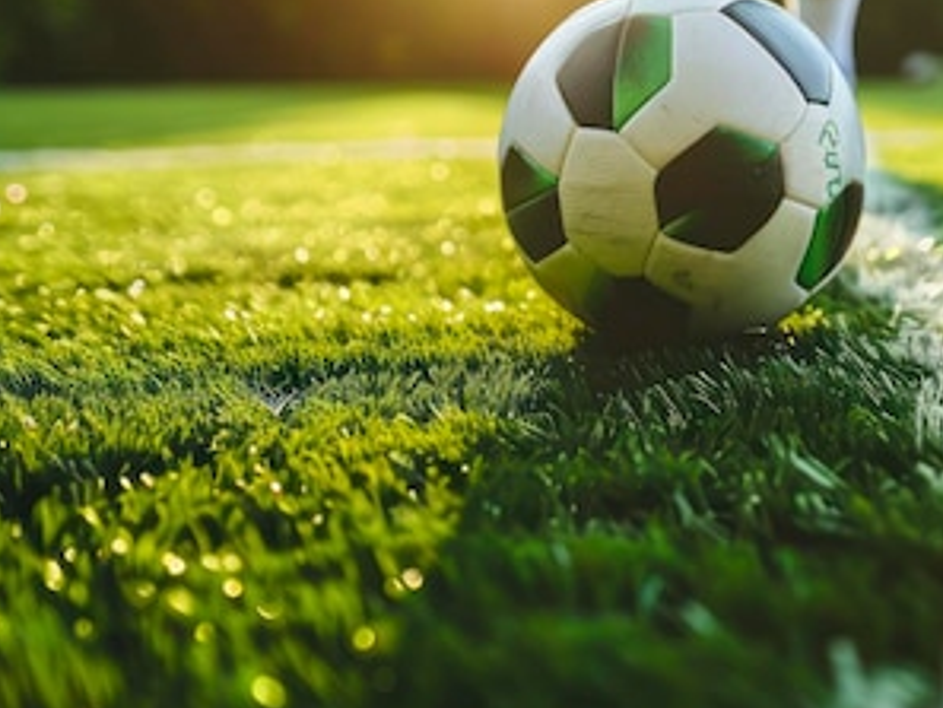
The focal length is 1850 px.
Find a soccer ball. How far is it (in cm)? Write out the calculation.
Pixel: (681, 163)
Endpoints: (500, 153), (862, 173)
Apparent size = √((862 − 500)² + (173 − 153)²) = 363 px
Real size ≈ 22.0 cm
Distance = focal length × real size / apparent size = 1850 × 22.0 / 363 = 112.1 cm
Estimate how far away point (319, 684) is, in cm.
92.7
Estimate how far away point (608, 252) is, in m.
1.119
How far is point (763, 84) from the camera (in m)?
1.127
